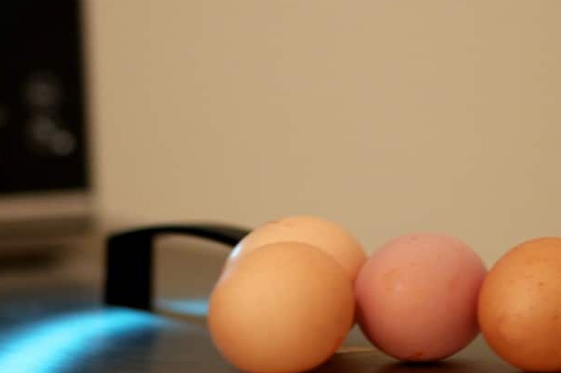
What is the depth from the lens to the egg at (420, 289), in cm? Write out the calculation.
Edges: (354, 283), (482, 283)
True size parallel to the image plane ≈ 4.0 cm
Apparent size = 482 - 354 = 128 px
Focal length ≈ 2360 px
Depth = focal length · true size / apparent size = 2360 · 4.0 / 128 = 73.8 cm
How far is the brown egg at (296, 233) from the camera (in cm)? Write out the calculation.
Edges: (232, 249), (366, 255)
True size parallel to the image plane ≈ 4.5 cm
Apparent size = √((366 - 232)² + (255 - 249)²) = 134 px
Depth = focal length · true size / apparent size = 2360 · 4.5 / 134 = 79.3 cm
